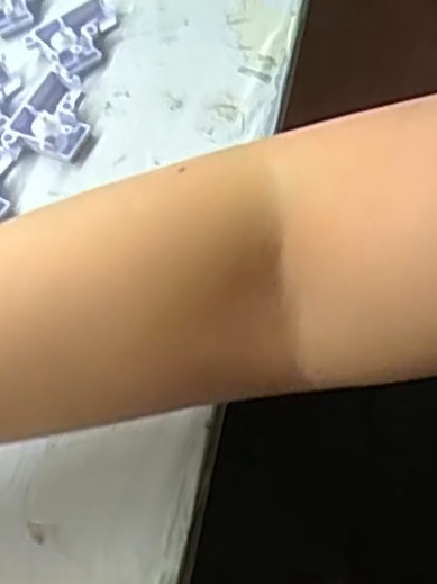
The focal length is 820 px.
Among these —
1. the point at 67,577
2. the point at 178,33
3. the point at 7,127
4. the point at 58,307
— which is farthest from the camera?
the point at 178,33

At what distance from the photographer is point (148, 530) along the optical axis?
1.005 ft

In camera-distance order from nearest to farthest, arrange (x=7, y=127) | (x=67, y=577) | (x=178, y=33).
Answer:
1. (x=67, y=577)
2. (x=7, y=127)
3. (x=178, y=33)

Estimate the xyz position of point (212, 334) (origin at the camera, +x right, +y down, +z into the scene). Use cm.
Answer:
(-0.2, 1.2, 25.1)

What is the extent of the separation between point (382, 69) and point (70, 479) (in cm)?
137.7

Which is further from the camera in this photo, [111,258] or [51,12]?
[51,12]

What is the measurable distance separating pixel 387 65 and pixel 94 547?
1391mm

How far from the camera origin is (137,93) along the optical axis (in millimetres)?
409

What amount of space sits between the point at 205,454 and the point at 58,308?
0.340 ft

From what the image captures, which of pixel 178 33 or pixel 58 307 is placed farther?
pixel 178 33

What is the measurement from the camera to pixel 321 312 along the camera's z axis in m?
0.248

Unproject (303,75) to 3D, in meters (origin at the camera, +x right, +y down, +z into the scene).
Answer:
(0.165, -0.418, 1.551)

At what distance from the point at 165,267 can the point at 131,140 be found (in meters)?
0.168

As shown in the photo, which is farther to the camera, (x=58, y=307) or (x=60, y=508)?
(x=60, y=508)

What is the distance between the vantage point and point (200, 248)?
24.2 cm

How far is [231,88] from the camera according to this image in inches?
16.02

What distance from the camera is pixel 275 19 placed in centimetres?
43.2

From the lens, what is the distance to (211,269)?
0.797ft

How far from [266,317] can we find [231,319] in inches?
0.43

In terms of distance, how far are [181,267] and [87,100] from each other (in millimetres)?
196

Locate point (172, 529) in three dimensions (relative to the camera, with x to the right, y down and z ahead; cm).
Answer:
(-1.7, 8.4, 30.6)

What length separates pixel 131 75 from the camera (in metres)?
0.414

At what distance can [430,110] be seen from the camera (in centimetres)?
24.4
